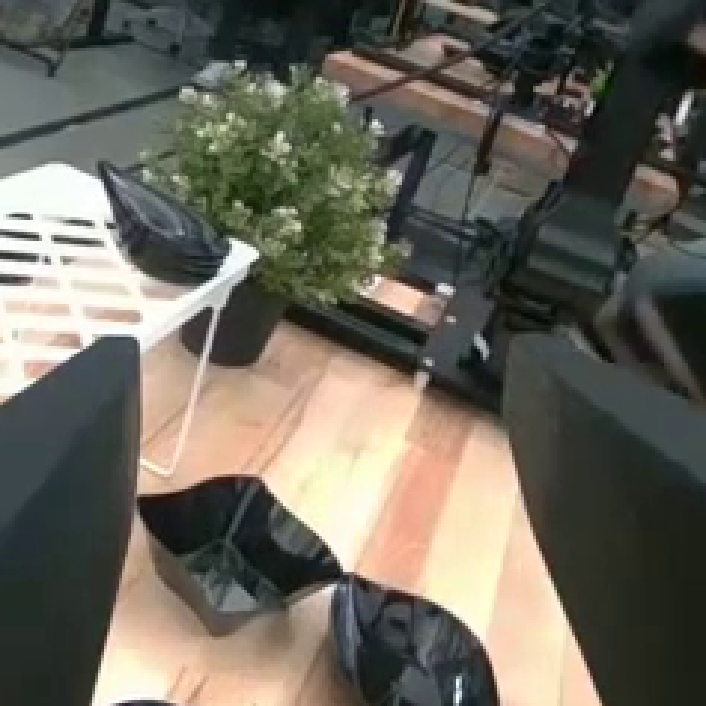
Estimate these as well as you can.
Q1. Measure the width of the squarish black dish @ (239,552) from the image. (Unit: m)
A1. 0.077

Q2. Guess how far the squarish black dish @ (239,552) is from the lens. (Unit: m)
A2. 0.497

